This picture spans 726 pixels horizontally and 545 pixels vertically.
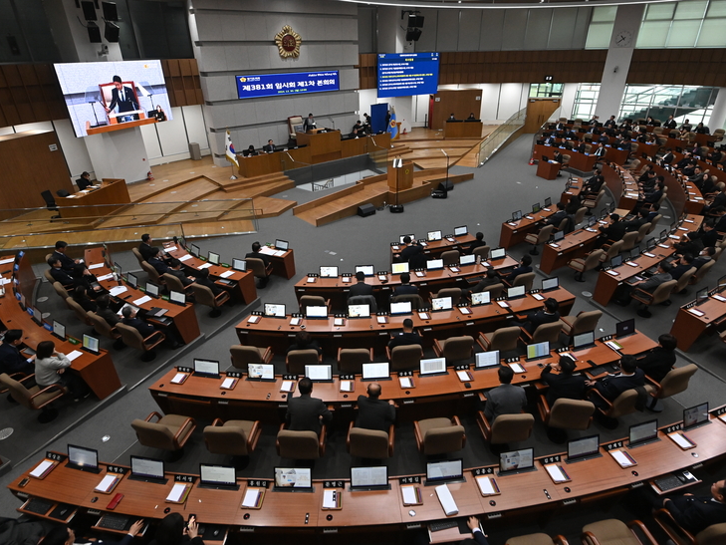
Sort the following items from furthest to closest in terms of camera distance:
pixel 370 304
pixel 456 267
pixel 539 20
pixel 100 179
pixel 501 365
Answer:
1. pixel 539 20
2. pixel 100 179
3. pixel 456 267
4. pixel 370 304
5. pixel 501 365

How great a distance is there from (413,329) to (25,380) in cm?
601

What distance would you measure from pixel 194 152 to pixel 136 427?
15.5 metres

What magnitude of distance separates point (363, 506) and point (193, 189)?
13455mm

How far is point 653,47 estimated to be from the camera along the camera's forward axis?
820 inches

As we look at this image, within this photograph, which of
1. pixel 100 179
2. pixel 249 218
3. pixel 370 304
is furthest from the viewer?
pixel 100 179

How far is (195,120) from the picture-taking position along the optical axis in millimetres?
18203

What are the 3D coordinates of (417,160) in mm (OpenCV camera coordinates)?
(2444, -4959, 18611)

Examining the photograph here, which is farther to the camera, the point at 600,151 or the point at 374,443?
the point at 600,151

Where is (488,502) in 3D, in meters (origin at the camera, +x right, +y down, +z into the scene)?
(1.25, 2.29, 4.16)

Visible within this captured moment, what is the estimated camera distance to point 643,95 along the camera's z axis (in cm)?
2225

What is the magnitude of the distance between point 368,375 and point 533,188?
12.7 m

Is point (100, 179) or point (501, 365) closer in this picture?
point (501, 365)

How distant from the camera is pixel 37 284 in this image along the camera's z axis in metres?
10.2

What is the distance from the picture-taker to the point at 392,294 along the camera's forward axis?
797cm

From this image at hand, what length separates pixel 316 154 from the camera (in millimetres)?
17216

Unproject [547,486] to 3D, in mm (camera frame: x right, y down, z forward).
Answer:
(1906, 2214, 4316)

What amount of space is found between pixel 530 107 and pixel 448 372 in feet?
77.4

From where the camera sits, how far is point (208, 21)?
15.0 m

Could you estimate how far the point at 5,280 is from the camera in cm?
866

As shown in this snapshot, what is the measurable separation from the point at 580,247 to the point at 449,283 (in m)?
3.91

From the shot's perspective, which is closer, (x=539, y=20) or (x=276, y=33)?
(x=276, y=33)

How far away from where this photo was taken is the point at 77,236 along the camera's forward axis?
10773mm
